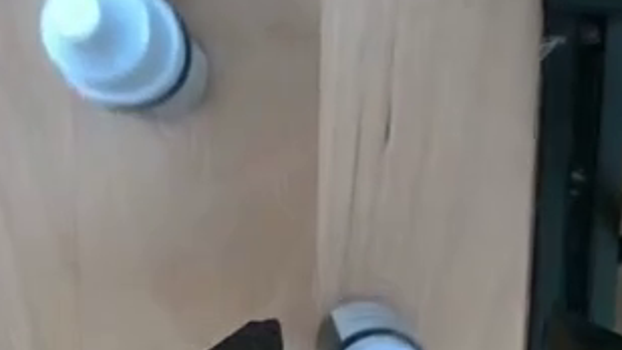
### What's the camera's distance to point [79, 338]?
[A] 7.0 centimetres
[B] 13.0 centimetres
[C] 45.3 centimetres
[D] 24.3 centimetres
B

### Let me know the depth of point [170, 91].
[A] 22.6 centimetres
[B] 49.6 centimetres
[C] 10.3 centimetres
C

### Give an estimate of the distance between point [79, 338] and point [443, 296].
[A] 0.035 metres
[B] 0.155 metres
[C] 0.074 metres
C

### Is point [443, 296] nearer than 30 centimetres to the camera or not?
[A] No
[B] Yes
B

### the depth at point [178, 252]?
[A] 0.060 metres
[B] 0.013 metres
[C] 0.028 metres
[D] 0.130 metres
D

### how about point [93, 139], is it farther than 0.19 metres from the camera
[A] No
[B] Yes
A

